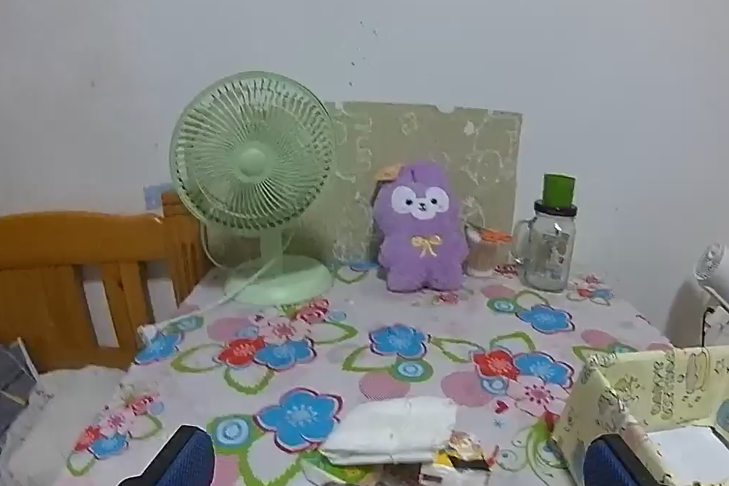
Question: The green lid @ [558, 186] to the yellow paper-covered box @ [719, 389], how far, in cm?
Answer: Looks like 40.9 cm.

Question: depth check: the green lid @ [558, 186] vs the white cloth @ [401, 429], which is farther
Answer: The green lid is further.

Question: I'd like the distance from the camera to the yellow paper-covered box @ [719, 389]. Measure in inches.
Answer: It's 14.0 in away.

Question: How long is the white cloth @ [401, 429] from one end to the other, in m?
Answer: 0.091 m.

